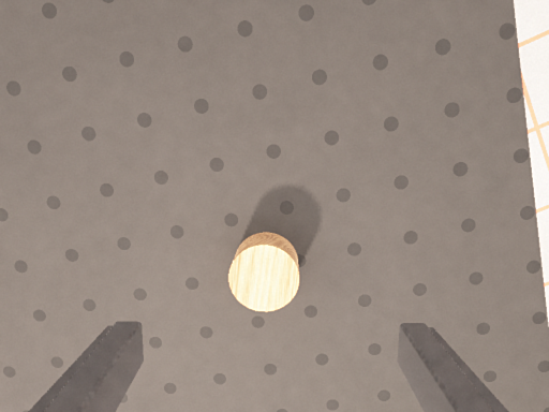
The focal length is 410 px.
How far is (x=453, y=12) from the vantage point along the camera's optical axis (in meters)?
0.23

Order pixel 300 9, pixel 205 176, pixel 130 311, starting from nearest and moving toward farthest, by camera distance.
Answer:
pixel 300 9 → pixel 205 176 → pixel 130 311

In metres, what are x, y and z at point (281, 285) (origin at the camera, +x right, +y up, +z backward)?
(0.004, -0.046, -0.238)

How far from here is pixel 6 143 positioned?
0.25 metres

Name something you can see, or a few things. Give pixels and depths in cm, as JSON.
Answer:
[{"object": "cylinder", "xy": [265, 271], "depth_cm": 23.7}]

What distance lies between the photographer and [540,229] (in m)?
0.26

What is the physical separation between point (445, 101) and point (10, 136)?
0.26 m

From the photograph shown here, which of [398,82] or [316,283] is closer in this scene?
[398,82]

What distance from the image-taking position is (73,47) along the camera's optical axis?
24.0cm

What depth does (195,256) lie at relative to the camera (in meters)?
0.26

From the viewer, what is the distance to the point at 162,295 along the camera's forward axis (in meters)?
0.27

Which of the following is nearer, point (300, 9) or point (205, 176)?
point (300, 9)

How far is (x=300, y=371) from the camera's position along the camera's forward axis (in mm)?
279

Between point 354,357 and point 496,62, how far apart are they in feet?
0.66

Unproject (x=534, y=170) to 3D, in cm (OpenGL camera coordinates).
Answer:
(15.5, 2.1, -24.7)

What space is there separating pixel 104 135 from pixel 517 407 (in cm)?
32.2

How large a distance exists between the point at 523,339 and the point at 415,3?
0.22 metres

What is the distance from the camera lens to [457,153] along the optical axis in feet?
0.81
